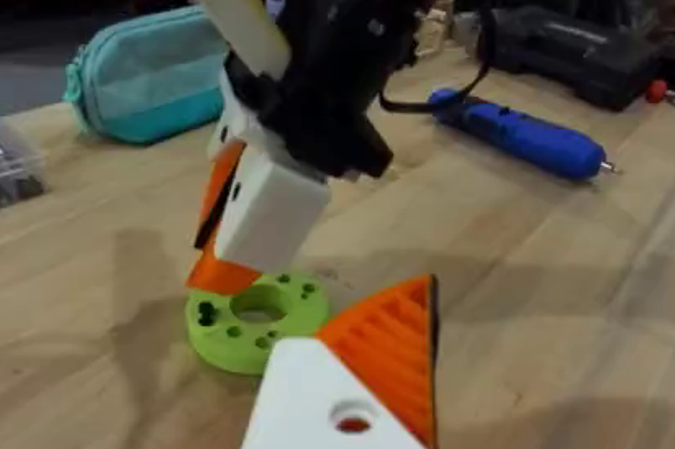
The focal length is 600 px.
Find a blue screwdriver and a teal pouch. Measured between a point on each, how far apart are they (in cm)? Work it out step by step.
Blue screwdriver: at (557, 149), depth ≈ 61.2 cm
Teal pouch: at (143, 94), depth ≈ 53.9 cm
Offset across the image ≈ 39.2 cm
Depth offset = 61.2 - 53.9 = 7.3 cm
Total distance = √(offset across the image² + depth offset²) = √(39.2² + 7.3²) = 39.9 cm
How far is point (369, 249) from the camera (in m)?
0.478
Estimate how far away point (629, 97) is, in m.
0.819
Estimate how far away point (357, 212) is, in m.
0.518
